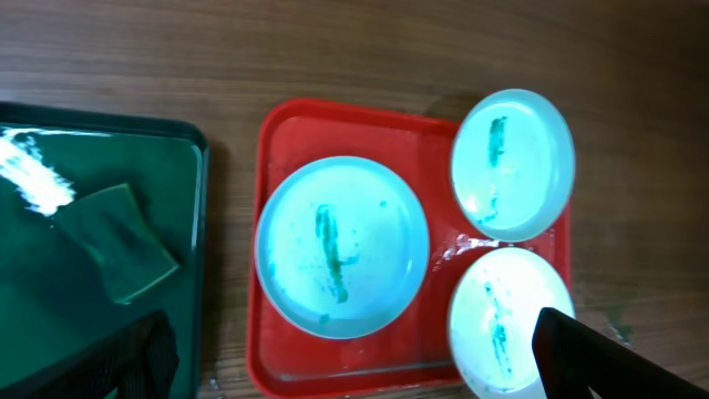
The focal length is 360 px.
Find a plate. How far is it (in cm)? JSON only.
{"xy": [340, 244], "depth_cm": 38.2}
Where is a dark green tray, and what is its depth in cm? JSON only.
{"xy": [146, 153], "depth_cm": 32.7}
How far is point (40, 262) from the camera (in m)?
0.30
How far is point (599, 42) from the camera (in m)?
0.54
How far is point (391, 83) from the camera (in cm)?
41.8
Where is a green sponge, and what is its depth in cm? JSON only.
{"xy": [100, 221], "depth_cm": 31.1}
